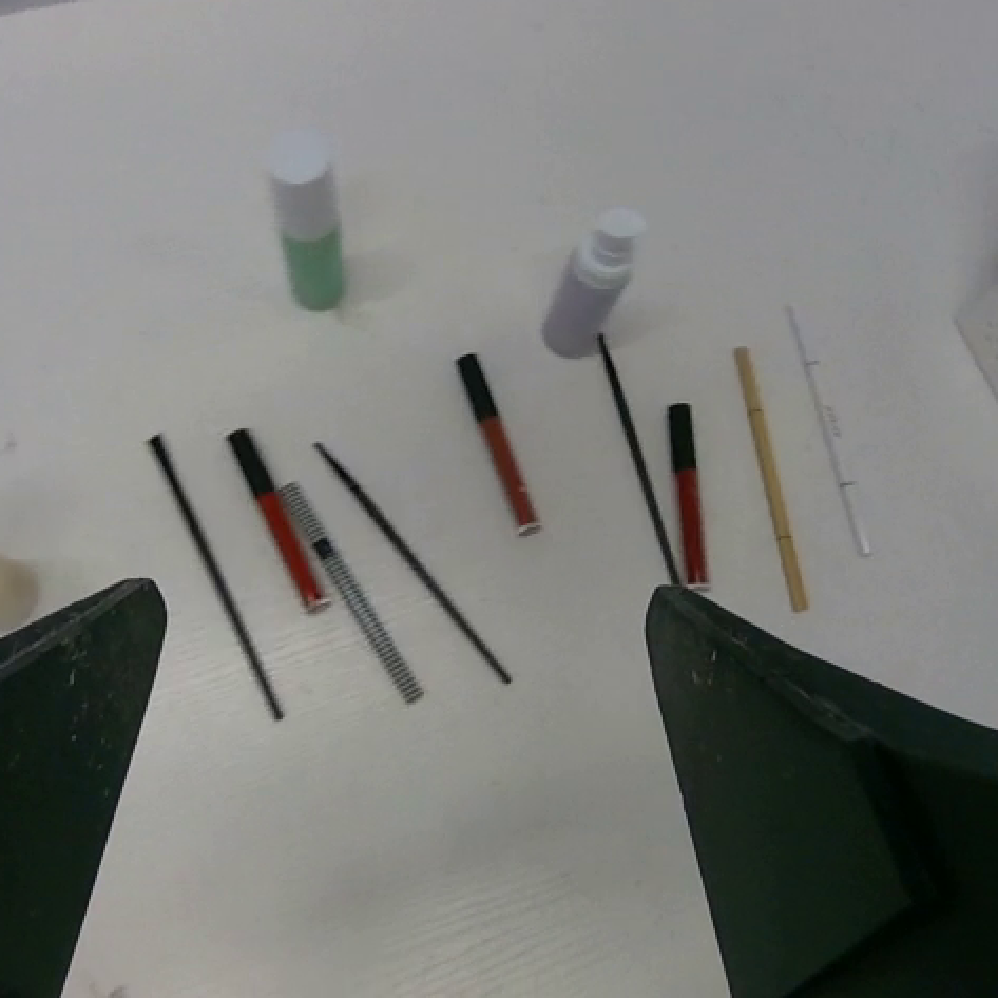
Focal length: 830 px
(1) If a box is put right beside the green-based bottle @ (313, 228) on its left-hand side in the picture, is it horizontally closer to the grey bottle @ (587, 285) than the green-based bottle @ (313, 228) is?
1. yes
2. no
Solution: 2
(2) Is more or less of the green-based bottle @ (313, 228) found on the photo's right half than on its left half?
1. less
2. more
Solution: 1
